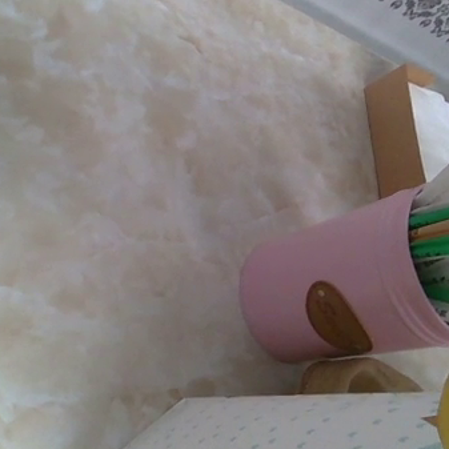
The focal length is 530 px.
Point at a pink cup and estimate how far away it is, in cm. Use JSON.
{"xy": [333, 289], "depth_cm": 34.2}
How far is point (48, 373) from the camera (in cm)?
32.0
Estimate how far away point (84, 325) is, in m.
0.34
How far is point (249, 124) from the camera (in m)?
0.49
